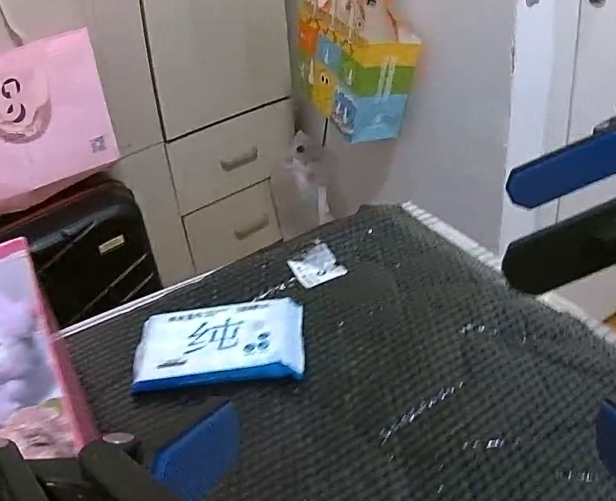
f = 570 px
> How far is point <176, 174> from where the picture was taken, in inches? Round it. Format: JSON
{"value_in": 51}
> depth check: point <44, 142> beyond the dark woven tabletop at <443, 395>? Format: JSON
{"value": true}
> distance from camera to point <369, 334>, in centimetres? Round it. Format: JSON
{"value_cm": 43}
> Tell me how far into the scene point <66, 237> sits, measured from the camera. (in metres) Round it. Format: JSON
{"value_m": 0.93}
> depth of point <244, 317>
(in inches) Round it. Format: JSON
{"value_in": 17}
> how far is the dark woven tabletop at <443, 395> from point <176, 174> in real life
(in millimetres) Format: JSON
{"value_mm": 1031}
